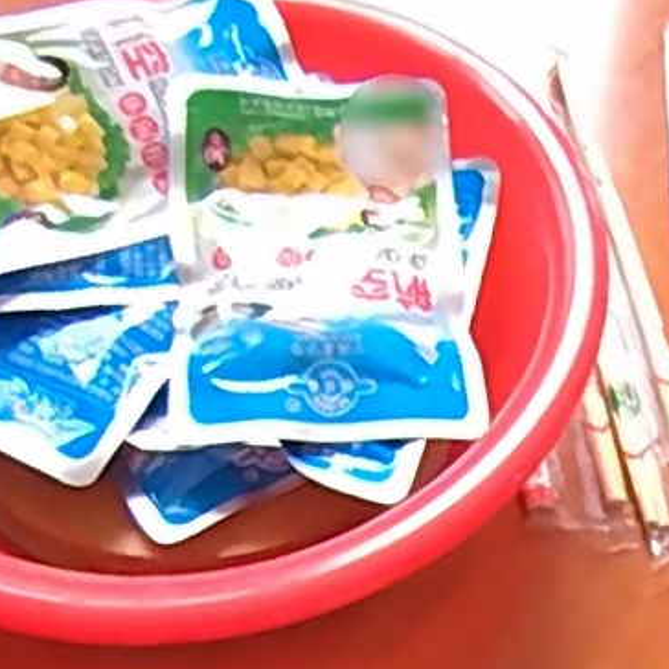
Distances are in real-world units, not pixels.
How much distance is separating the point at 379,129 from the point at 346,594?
16.8cm

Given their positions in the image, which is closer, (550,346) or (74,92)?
(550,346)

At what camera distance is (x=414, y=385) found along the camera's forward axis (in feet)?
1.032

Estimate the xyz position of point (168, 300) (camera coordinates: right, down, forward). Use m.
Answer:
(-0.049, -0.010, 0.333)

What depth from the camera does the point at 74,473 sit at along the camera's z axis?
306mm

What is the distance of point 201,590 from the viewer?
25.8cm

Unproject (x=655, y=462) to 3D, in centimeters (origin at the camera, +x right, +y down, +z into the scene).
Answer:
(10.2, 4.1, 34.8)

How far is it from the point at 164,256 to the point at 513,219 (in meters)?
0.107

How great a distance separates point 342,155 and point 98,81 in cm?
7.9

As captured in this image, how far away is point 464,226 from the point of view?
1.159 feet

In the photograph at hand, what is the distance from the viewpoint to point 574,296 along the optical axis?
305mm

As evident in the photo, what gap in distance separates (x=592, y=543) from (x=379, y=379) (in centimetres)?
8.5

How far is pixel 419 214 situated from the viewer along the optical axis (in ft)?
1.161

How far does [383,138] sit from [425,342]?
0.257 ft

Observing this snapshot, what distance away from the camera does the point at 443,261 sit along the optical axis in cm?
34.5

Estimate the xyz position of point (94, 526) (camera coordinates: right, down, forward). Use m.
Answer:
(-0.067, 0.054, 0.313)

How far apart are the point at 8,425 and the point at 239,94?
5.10 inches

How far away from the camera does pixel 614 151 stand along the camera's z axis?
43.5 centimetres

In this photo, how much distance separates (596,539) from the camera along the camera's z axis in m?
0.334
